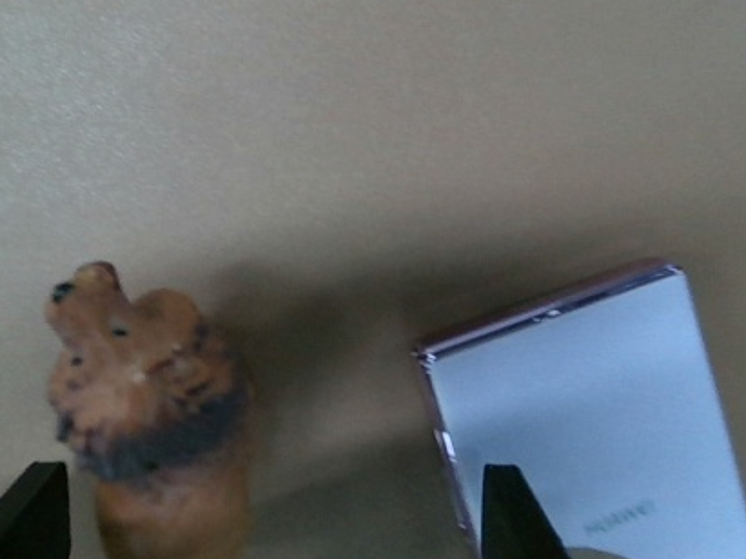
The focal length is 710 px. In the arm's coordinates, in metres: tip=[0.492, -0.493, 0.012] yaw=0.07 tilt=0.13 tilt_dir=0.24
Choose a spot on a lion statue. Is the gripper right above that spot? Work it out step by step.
Lion statue: at (157, 469)
Spot straight below the gripper: (272, 448)
Offset right in the picture ≈ -0.024 m
Offset up in the picture ≈ 0.019 m, ignoring height (the point only appears below the landing spot because of the viewpoint)
Picture right, in the arm's axes = (cos(yaw), sin(yaw)) = (cos(0.07), sin(0.07)) = (0.998, 0.070)
Picture up, in the arm's axes = (-sin(yaw), cos(yaw)) = (-0.070, 0.998)
Move = offset right × picture right + offset up × picture up = -0.024 × (0.998, 0.070) + 0.019 × (-0.070, 0.998) = (-0.025, 0.017) m
Goal = tip + move = (0.492, -0.493) + (-0.025, 0.017) = (0.467, -0.476) m
Distance to move = √((-0.025)² + 0.017²) = 0.030 m
Lined up (within 0.02 m)? 0.030 ≥ 0.02, so no
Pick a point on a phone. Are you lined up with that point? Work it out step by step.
Phone: at (603, 431)
Spot straight below the gripper: (272, 448)
Offset right in the picture ≈ 0.083 m
Offset up in the picture ≈ 0.004 m
Picture right, in the arm's axes = (cos(yaw), sin(yaw)) = (cos(0.07), sin(0.07)) = (0.998, 0.070)
Picture up, in the arm's axes = (-sin(yaw), cos(yaw)) = (-0.070, 0.998)
Move = offset right × picture right + offset up × picture up = 0.083 × (0.998, 0.070) + 0.004 × (-0.070, 0.998) = (0.083, 0.010) m
Goal = tip + move = (0.492, -0.493) + (0.083, 0.010) = (0.575, -0.483) m
Distance to move = √(0.083² + 0.010²) = 0.084 m
Lined up (within 0.02 m)? 0.084 ≥ 0.02, so no
